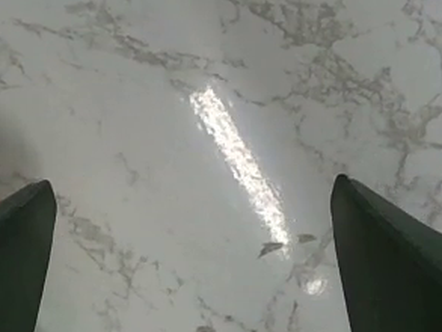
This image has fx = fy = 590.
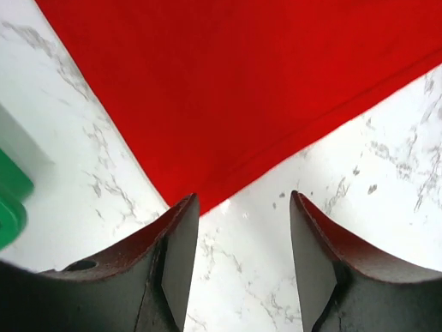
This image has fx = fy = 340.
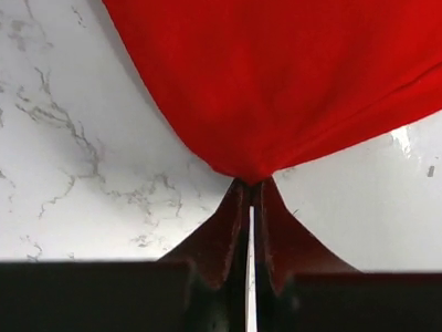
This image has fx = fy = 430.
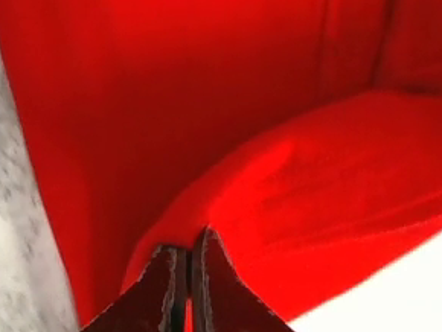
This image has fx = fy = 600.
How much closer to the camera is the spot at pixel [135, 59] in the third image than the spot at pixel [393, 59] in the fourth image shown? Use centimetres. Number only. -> 12.2
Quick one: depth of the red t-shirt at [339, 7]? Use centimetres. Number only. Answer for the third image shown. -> 11.1
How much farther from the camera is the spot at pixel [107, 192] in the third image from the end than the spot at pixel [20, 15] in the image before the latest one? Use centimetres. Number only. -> 18.2
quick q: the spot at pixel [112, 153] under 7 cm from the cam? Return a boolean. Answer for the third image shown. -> false
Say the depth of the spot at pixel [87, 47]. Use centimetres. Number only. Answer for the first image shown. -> 29.3
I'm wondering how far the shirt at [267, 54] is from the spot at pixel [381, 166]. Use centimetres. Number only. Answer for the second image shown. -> 14.7
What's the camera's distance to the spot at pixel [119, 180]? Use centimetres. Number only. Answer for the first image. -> 31.5
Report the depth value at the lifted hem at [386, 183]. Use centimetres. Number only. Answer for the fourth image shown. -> 18.3
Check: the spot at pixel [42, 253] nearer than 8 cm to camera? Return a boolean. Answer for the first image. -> false
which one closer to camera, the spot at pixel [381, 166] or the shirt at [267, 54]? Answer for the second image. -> shirt at [267, 54]
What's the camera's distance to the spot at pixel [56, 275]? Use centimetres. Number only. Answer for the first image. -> 33.6
